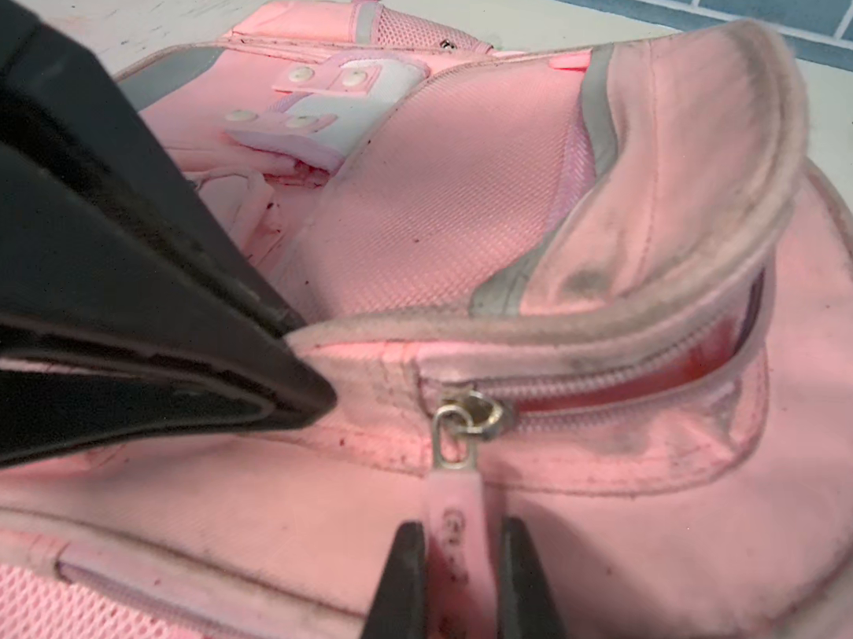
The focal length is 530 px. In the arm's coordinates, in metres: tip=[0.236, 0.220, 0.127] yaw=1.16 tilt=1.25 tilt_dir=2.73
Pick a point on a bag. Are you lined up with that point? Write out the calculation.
Bag: at (562, 238)
Spot straight below the gripper: (451, 551)
Offset right in the picture: about 0.020 m
Offset up in the picture: about 0.040 m
Picture right, in the arm's axes = (cos(yaw), sin(yaw)) = (cos(1.16), sin(1.16)) = (0.399, 0.917)
Picture up, in the arm's axes = (-sin(yaw), cos(yaw)) = (-0.917, 0.399)
Move = offset right * picture right + offset up * picture up = 0.020 * (0.399, 0.917) + 0.040 * (-0.917, 0.399) = (-0.029, 0.034) m
Goal = tip + move = (0.236, 0.220) + (-0.029, 0.034) = (0.207, 0.254) m
Distance to move = sqrt((-0.029)^2 + 0.034^2) = 0.045 m
Lined up (within 0.02 m)? 0.045 >= 0.02, so no
